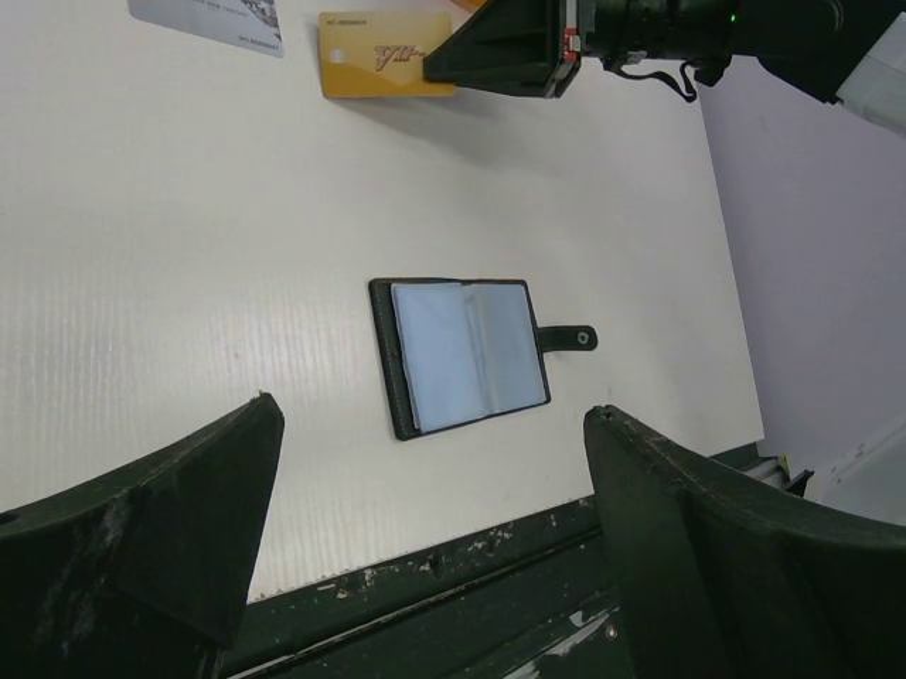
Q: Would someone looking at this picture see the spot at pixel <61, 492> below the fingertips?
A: yes
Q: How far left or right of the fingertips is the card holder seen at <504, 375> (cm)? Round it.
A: 4 cm right
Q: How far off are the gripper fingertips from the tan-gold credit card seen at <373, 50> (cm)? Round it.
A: 30 cm
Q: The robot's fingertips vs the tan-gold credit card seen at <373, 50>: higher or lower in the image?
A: lower
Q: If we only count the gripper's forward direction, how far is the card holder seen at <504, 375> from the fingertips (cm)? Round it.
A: 17 cm
